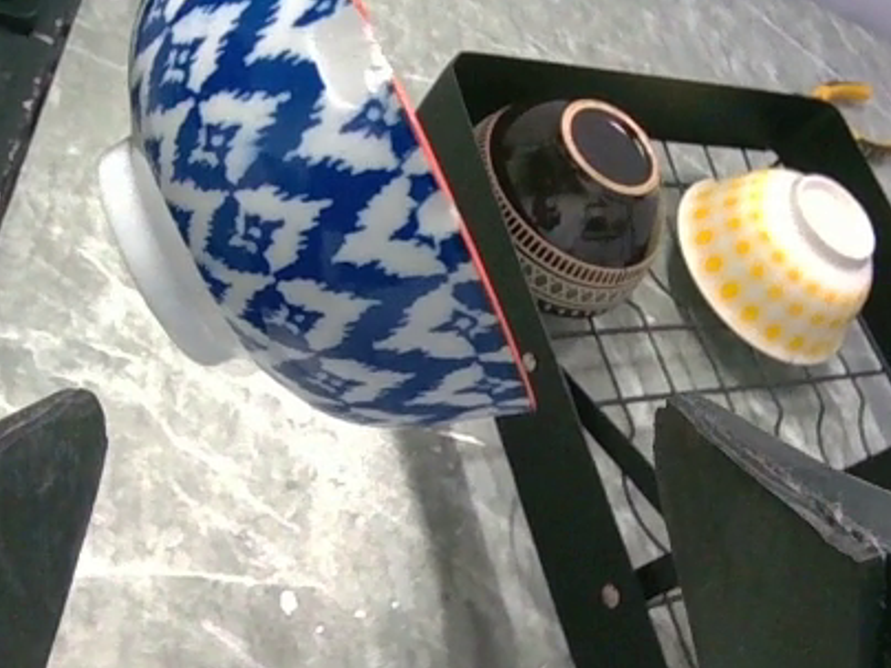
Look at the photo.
<question>How wide is the yellow bowl at pixel (777, 236), for grasping purposes in millimetres? Tell me briefly.</question>
<answer>Just about 100 millimetres.</answer>
<question>What's the camera depth reading for the blue-patterned bowl at pixel (283, 148) in millimetres? Tell me briefly.</question>
<answer>Somewhere near 140 millimetres.</answer>
<question>Estimate how far from the lens the yellow bowl at pixel (777, 236) is. Report lengths in millimetres. Tell me briefly.</question>
<answer>Estimated at 493 millimetres.</answer>
